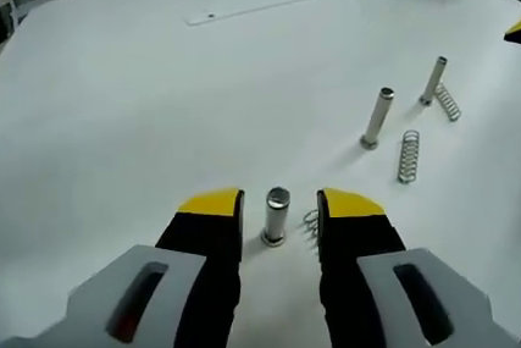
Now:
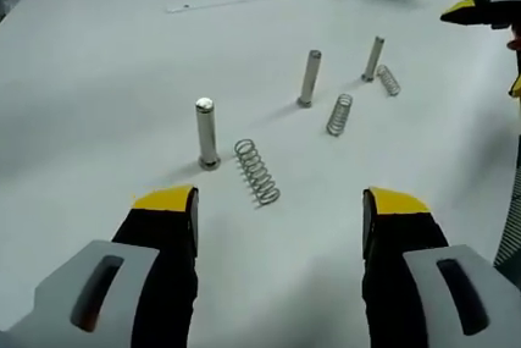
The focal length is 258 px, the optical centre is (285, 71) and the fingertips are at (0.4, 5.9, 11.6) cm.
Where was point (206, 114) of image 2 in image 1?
[280, 210]
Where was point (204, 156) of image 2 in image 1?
[269, 233]
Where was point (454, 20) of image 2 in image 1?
[517, 40]
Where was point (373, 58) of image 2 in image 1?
[434, 80]
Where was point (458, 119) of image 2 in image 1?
[520, 149]
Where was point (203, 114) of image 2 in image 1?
[275, 210]
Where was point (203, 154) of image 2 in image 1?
[267, 231]
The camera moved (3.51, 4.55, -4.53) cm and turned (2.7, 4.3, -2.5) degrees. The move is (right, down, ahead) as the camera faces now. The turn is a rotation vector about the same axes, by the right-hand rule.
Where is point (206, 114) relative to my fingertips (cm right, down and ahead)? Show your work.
Same point in image 1: (280, 210)
Lens distortion: too large to triangulate
Depth by eye ≈ 15.2 cm
Right of the camera ≈ -4.8 cm
Down from the camera ≈ 2.6 cm
From the fingertips = (right, down, depth) - fingertips = (-4.8, 2.6, 15.2) - (0.4, 5.9, 11.6) = (-5.2, -3.3, 3.6) cm
Would closing now pinch that exact spot? no
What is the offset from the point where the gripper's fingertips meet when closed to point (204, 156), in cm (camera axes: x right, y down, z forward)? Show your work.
Same point in image 1: (269, 233)
Lens distortion: too large to triangulate
Depth by eye ≈ 17.4 cm
Right of the camera ≈ -5.9 cm
Down from the camera ≈ 6.2 cm
From the fingertips = (right, down, depth) - fingertips = (-5.9, 6.2, 17.4) - (0.4, 5.9, 11.6) = (-6.3, 0.3, 5.8) cm
Would closing now pinch that exact spot? no
